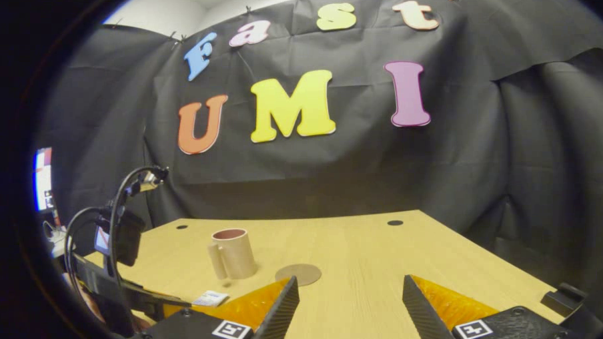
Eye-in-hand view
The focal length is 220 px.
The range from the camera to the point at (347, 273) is 34.6 cm.
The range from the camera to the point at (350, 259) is 40.7 cm.
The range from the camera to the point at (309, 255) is 45.4 cm.
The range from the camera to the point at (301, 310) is 25.0 cm.
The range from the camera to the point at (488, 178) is 58.2 cm.
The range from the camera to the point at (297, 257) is 45.2 cm.
